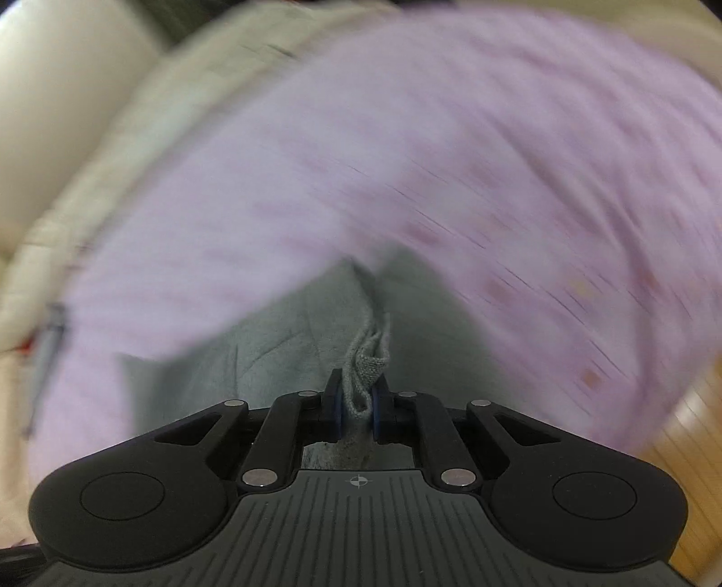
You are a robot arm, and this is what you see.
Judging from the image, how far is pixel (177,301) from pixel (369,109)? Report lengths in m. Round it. 0.36 metres
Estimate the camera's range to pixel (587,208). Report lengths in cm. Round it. 20 centimetres
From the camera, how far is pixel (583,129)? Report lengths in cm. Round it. 23 centimetres
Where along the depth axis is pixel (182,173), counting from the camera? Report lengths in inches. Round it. 25 inches
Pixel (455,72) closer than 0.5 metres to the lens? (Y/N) Y
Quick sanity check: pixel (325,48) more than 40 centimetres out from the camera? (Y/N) Y
